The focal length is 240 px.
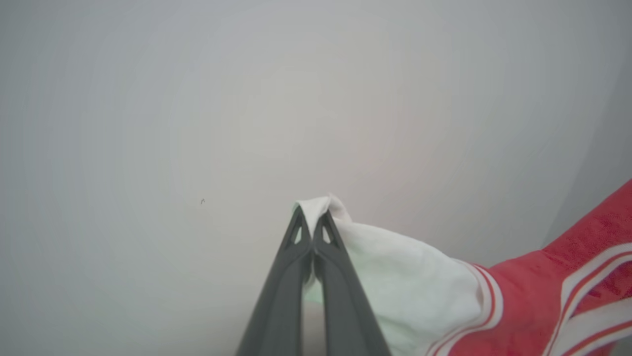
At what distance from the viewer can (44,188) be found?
30.9 centimetres
